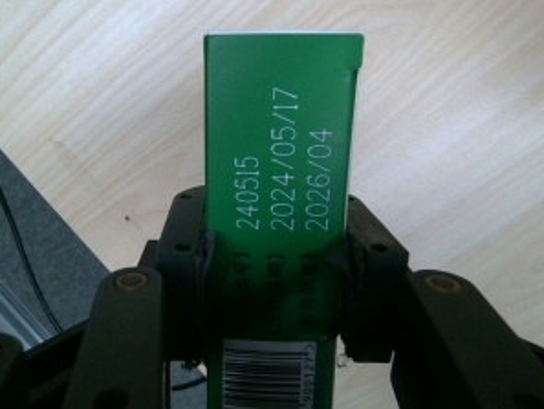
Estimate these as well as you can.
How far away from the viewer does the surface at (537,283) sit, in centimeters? About 25.7 cm.
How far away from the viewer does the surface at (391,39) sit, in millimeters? About 221 mm.
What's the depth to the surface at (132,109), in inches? About 8.9 in.
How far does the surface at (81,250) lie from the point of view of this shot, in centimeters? About 90.9 cm.
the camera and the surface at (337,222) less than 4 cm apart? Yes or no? No.
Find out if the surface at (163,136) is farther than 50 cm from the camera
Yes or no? No.
